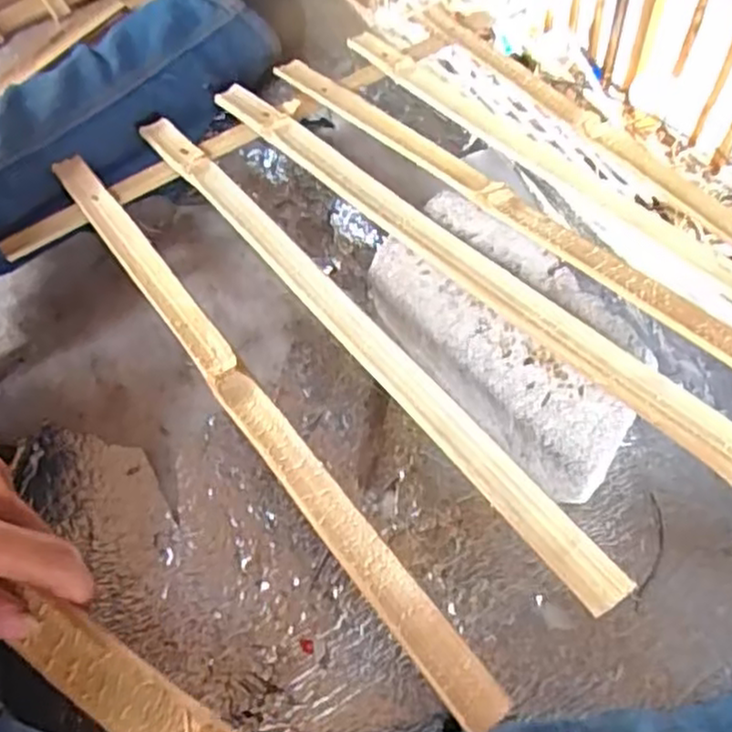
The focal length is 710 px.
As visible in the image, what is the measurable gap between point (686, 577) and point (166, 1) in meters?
0.704

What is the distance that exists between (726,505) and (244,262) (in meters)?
0.432

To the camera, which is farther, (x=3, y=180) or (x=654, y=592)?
(x=3, y=180)

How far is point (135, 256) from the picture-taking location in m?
0.528

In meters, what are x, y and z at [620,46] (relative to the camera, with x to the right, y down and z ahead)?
(0.557, -0.700, 1.503)

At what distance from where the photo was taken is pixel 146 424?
578 mm

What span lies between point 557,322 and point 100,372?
1.200 ft

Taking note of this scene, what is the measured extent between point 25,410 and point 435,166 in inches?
15.04

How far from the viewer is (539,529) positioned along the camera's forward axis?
14.37 inches

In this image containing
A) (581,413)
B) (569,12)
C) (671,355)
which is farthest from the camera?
(569,12)

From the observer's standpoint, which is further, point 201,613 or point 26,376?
point 26,376

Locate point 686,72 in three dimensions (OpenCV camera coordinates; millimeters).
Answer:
(646, -591, 1380)

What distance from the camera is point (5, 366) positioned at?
0.596m

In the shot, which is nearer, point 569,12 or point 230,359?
point 230,359

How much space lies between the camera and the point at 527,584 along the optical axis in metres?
0.501

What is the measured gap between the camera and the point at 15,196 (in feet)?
1.868

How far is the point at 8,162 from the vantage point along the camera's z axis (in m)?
0.563

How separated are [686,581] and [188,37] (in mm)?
647

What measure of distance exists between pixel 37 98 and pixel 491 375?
1.452 ft

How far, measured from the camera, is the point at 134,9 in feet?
2.447

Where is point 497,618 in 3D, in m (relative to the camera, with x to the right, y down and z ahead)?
(0.089, 0.169, 0.492)

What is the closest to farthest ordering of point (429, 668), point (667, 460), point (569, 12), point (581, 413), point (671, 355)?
point (429, 668)
point (581, 413)
point (667, 460)
point (671, 355)
point (569, 12)

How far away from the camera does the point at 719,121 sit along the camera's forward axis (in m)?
1.361
